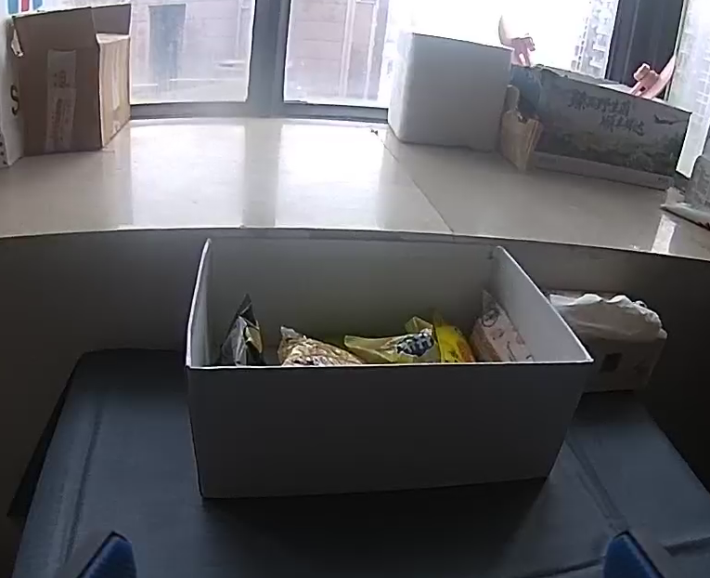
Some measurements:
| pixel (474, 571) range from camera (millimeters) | 357 |
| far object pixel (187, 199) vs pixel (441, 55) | pixel (441, 55) |
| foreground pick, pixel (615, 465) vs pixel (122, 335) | pixel (615, 465) |
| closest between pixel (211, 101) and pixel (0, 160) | pixel (0, 160) |
